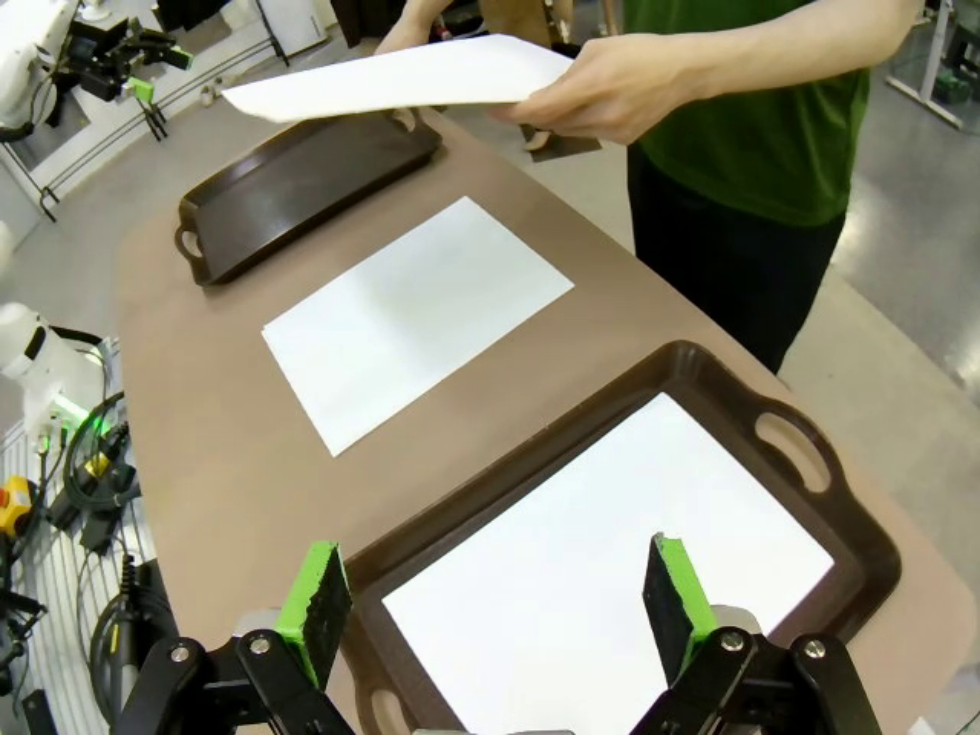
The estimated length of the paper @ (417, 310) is 30 cm.
